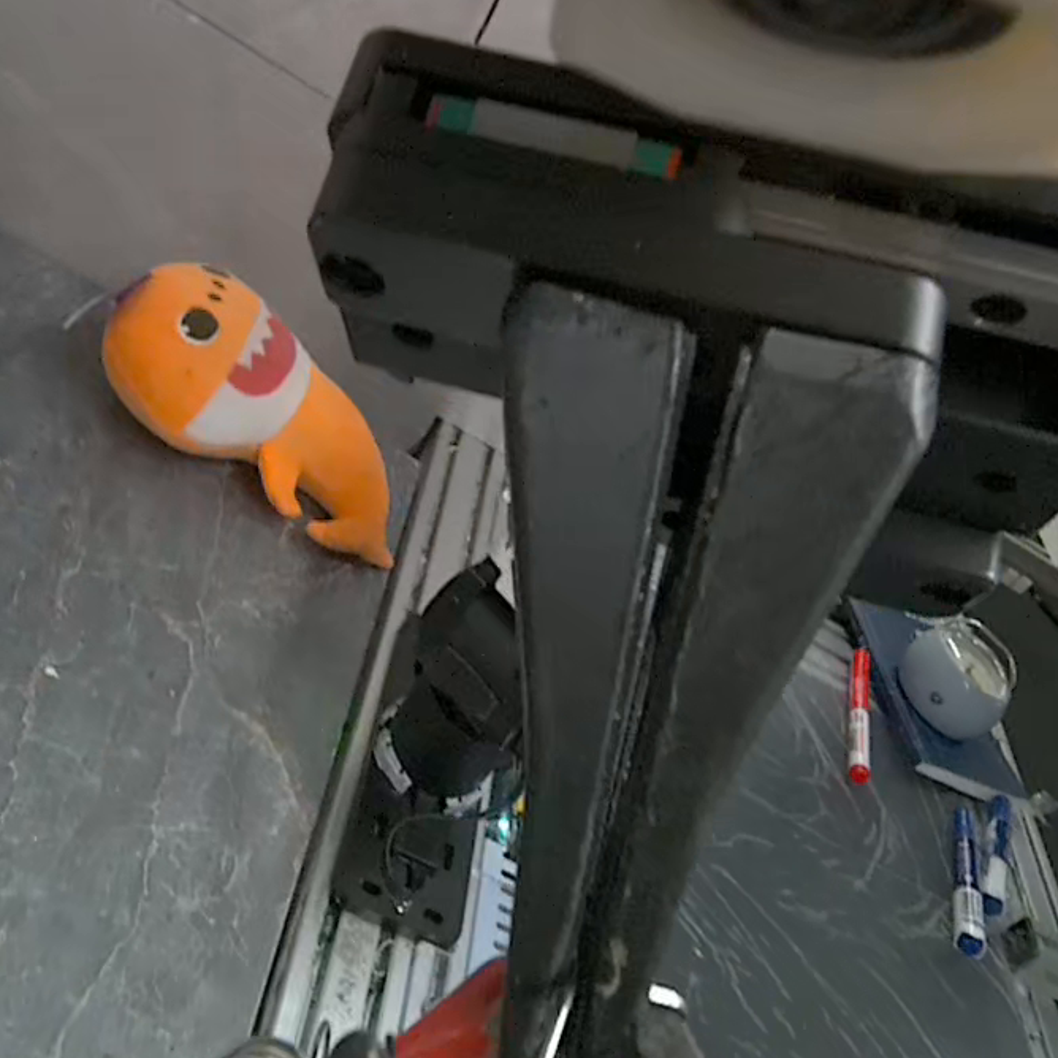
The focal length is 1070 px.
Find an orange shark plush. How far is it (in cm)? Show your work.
Position in the image: (219, 380)
Edge pixels: (129, 288), (388, 547)
Apparent size = √((388 - 129)² + (547 - 288)²) = 366 px
Actual size ≈ 22.0 cm
Distance = focal length · actual size / apparent size = 1070 · 22.0 / 366 = 64.3 cm
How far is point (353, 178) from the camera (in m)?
0.118
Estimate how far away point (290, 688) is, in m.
0.608
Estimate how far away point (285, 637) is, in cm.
63.1
